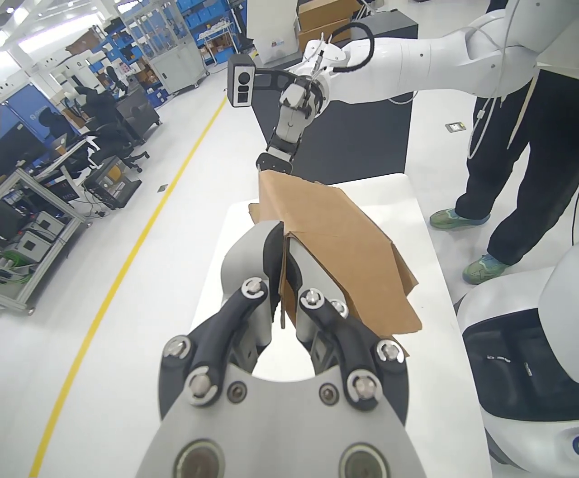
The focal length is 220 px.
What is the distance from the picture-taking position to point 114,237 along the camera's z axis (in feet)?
7.244

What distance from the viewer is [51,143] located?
83.60 inches

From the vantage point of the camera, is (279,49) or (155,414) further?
(155,414)

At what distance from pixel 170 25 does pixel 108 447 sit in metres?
7.065

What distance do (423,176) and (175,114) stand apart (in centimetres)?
452.9

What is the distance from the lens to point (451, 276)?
41.37 inches

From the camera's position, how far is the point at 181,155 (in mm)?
2848

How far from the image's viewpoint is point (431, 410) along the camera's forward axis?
326 mm

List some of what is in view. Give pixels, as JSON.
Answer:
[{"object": "cardboard", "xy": [344, 240]}]

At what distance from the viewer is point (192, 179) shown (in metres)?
2.379

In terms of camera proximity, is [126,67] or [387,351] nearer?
[387,351]

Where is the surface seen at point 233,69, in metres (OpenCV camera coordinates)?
(-0.071, -0.248, 0.302)

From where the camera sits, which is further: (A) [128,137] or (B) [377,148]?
(A) [128,137]

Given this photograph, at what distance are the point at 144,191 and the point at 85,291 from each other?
128.5 centimetres

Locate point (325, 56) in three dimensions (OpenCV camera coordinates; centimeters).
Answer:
(7.4, -31.9, 35.7)

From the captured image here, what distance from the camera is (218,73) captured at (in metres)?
4.944

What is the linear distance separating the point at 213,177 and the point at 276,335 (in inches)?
82.77

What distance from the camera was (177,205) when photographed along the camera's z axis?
216.3cm
